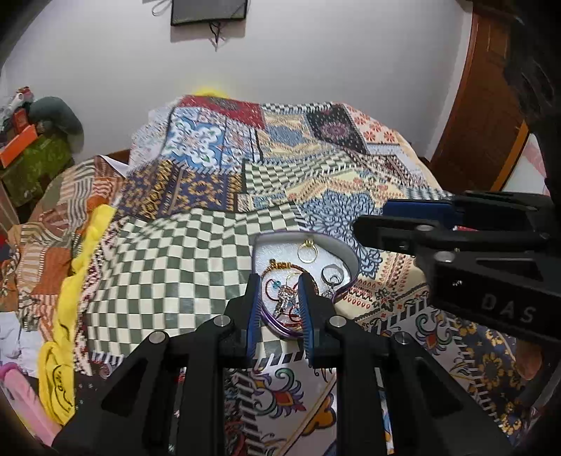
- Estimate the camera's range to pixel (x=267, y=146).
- Approximately 18.8 inches
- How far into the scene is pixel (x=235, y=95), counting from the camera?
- Approximately 43.5 inches
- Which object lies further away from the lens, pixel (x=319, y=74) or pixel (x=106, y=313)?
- Pixel (x=319, y=74)
